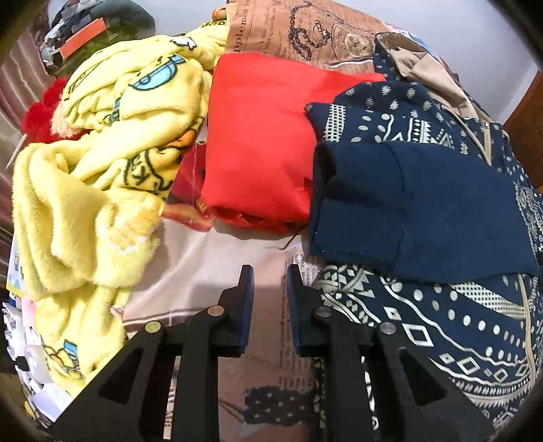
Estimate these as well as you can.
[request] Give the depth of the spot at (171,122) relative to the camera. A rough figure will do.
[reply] about 17 centimetres
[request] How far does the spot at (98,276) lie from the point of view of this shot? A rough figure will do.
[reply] about 11 centimetres
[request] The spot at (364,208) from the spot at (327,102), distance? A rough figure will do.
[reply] about 13 centimetres
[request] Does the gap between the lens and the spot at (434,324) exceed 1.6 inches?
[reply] yes
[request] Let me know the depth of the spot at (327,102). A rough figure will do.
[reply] about 19 centimetres
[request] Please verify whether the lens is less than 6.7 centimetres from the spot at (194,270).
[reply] no
